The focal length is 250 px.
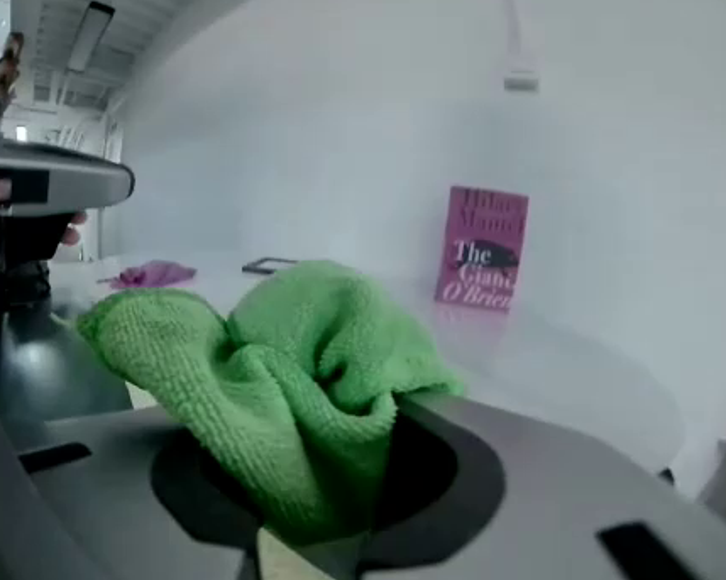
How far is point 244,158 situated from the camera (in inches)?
35.21

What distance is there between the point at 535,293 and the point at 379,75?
754 mm

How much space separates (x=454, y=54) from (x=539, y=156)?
0.366 metres

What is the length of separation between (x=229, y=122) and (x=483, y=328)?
1.235 meters

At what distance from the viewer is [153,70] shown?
1.186 meters

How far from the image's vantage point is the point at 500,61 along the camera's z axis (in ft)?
1.591

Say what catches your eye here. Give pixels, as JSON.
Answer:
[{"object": "green cloth", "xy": [297, 369]}]

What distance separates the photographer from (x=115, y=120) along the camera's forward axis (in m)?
1.626

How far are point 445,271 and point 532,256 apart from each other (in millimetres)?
250

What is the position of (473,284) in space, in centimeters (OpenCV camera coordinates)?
(23.2, -0.7, 52.8)

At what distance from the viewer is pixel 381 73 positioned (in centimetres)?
61.4

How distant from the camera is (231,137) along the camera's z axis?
91.0 centimetres

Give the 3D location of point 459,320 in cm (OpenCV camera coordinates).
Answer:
(18.1, 5.9, 47.6)

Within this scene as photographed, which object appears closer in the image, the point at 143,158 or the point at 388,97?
the point at 388,97

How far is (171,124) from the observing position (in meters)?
1.112

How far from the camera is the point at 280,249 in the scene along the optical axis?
0.892 m

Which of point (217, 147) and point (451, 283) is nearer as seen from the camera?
point (451, 283)

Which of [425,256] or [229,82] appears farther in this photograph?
[229,82]
